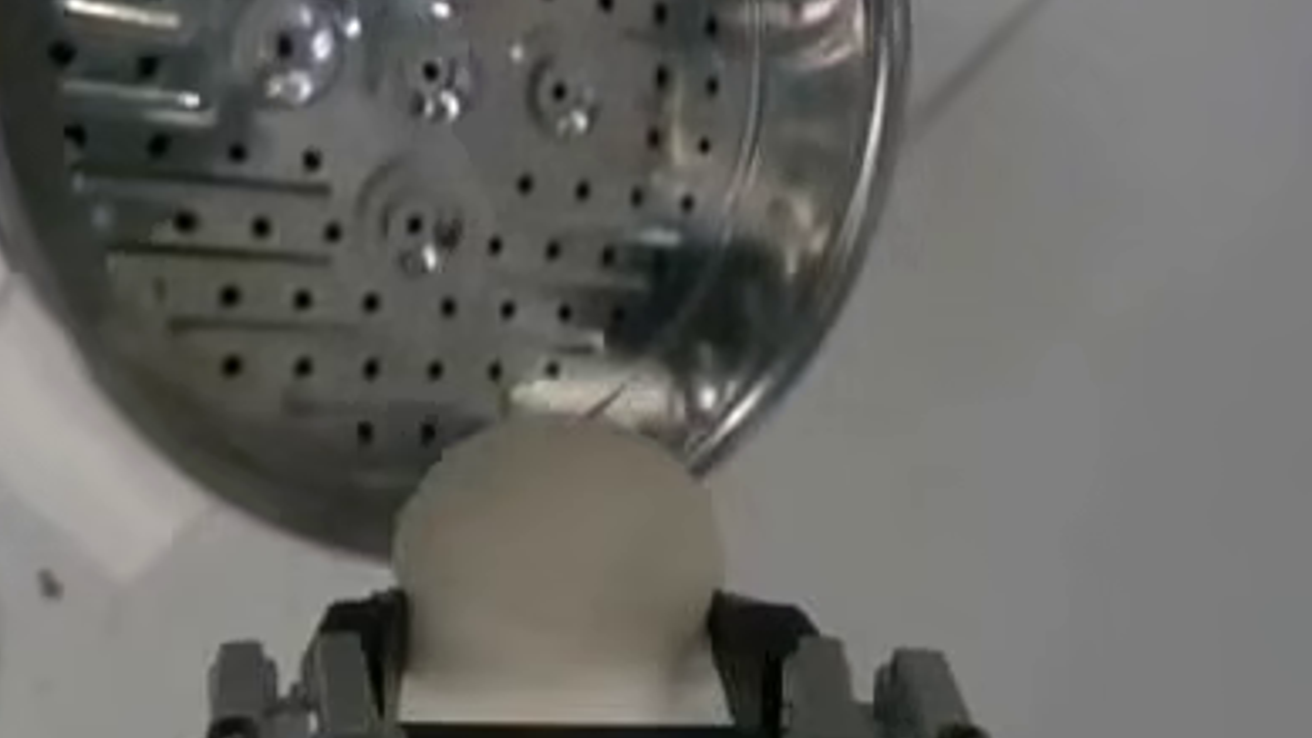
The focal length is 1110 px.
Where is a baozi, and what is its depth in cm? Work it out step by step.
Pixel: (554, 564)
Opposite edges: (396, 571), (723, 571)
Span in pixels = 723 - 396 = 327 px
Physical span ≈ 7.0 cm
Depth = focal length * physical span / span in pixels = 1110 * 7.0 / 327 = 23.8 cm
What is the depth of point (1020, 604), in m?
0.806
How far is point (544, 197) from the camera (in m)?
0.401
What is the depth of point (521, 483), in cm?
23.9
